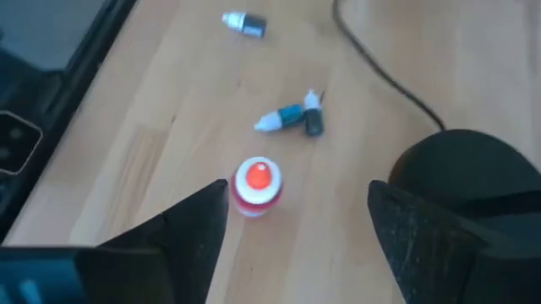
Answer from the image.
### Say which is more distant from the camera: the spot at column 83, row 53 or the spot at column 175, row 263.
The spot at column 83, row 53.

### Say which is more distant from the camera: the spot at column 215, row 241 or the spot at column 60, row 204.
The spot at column 60, row 204.

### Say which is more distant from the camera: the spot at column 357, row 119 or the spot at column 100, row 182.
The spot at column 357, row 119.

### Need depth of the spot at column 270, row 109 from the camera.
28.4 cm.

